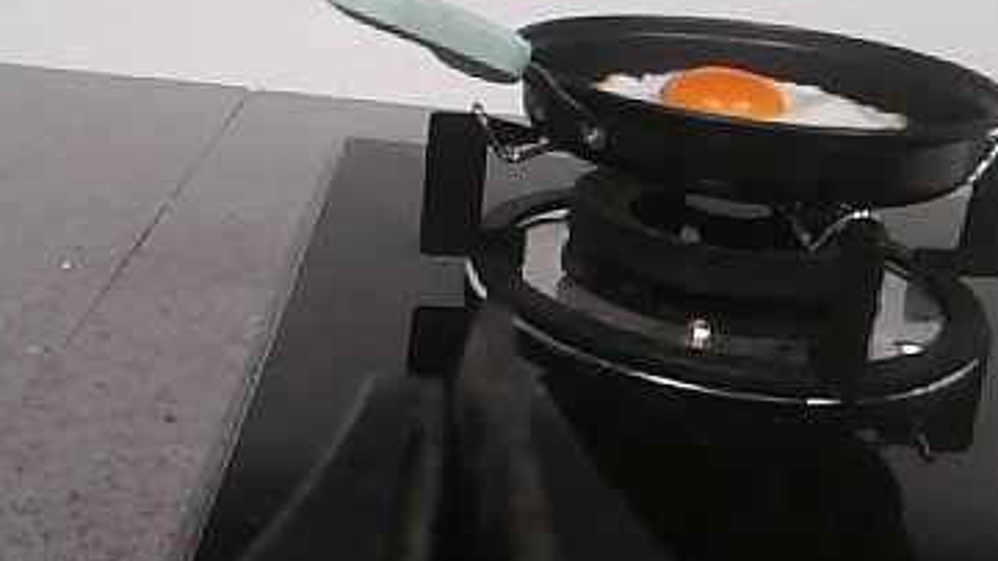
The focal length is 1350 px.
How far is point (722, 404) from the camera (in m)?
0.396
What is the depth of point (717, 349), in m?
0.412
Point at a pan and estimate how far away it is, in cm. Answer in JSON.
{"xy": [659, 142], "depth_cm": 38.9}
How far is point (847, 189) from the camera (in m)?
0.385
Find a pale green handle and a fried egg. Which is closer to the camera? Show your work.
Pale green handle: at (468, 42), depth ≈ 37.6 cm
Fried egg: at (731, 92), depth ≈ 45.6 cm
Compare the depths: 37.6 < 45.6
Closer: pale green handle
